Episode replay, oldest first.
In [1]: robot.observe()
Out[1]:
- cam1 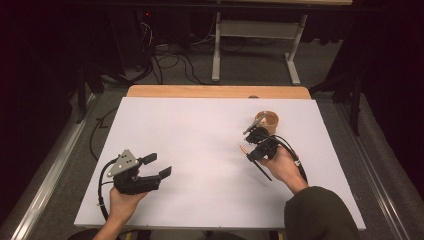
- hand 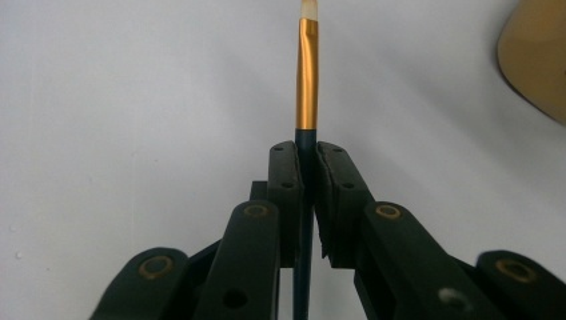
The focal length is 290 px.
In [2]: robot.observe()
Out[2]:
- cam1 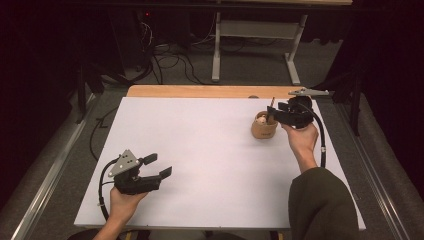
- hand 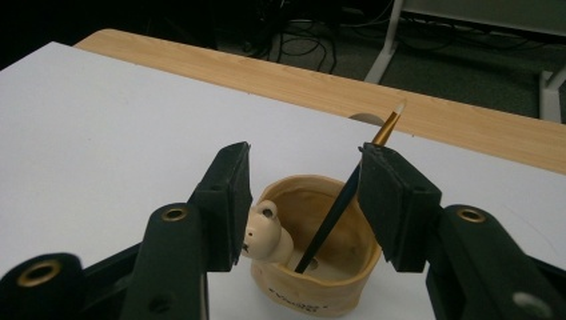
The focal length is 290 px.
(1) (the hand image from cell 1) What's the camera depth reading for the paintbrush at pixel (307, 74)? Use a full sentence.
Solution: In camera coordinates, the paintbrush at pixel (307, 74) has a depth of 82 mm.
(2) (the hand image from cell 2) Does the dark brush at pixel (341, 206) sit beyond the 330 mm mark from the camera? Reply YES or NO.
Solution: NO
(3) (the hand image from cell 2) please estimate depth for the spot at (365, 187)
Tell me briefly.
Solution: The spot at (365, 187) sits 100 mm from the camera.
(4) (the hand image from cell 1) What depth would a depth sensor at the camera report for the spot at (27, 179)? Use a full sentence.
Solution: The camera is separated from the spot at (27, 179) by 153 mm.
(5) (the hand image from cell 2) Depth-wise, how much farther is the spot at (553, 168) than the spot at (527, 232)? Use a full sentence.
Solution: The depth of the spot at (553, 168) exceeds that of the spot at (527, 232) by 64 mm.
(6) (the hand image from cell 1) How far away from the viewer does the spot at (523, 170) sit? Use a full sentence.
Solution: The distance between the camera and the spot at (523, 170) comes out to 143 mm.
